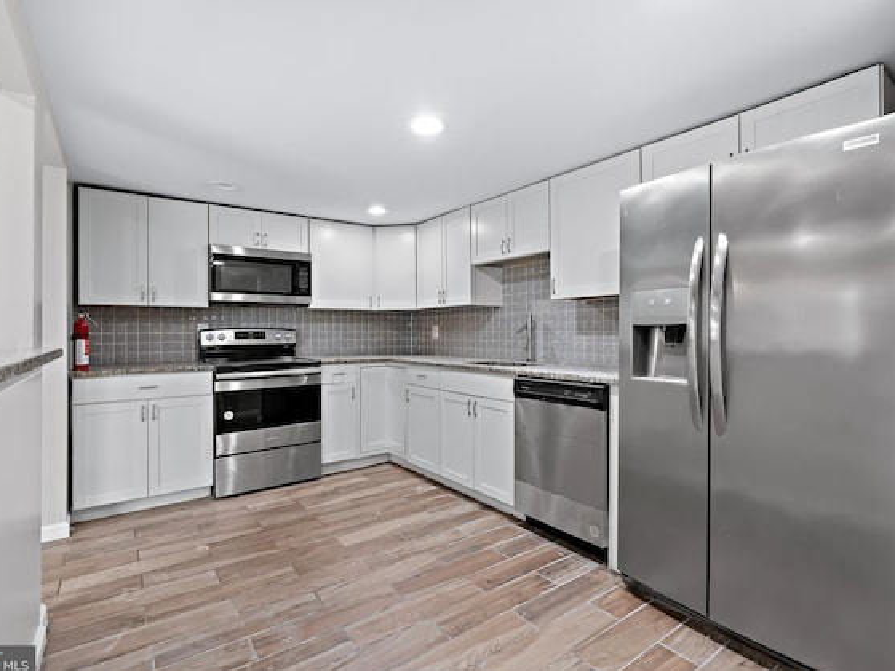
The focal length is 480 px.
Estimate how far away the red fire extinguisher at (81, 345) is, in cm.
316.8
